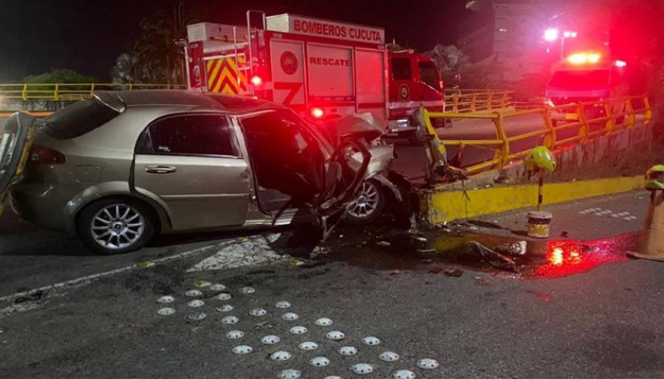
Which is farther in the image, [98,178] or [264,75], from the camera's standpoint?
[264,75]

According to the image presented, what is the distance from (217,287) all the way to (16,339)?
1.50 m

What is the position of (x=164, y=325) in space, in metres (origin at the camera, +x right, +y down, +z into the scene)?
(-1.18, 0.96, 3.81)

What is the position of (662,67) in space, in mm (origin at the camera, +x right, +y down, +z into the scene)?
(14275, -5257, 23234)

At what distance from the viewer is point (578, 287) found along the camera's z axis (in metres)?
4.59

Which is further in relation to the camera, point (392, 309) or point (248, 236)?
point (248, 236)

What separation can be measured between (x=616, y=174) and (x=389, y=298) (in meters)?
6.52

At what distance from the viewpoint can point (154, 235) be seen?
19.0ft

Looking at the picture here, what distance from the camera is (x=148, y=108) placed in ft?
17.4

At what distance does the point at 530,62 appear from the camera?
51.9 m

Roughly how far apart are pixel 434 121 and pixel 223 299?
12.7 meters

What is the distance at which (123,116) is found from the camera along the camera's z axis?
5.18 m

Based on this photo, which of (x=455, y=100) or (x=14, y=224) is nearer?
(x=14, y=224)

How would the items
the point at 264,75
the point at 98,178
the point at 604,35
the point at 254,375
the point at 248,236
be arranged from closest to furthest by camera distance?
the point at 254,375, the point at 98,178, the point at 248,236, the point at 264,75, the point at 604,35

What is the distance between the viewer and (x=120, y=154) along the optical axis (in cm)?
507

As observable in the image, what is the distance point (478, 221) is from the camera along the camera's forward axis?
22.4 feet

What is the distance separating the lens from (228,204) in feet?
17.9

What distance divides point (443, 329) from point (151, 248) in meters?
3.24

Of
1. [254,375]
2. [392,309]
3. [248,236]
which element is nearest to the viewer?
[254,375]

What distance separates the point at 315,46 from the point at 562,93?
12894 millimetres

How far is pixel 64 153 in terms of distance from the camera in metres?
4.96

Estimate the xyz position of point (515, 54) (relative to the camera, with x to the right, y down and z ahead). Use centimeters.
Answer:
(1812, -1337, 5325)

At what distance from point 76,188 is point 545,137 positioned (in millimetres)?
7305
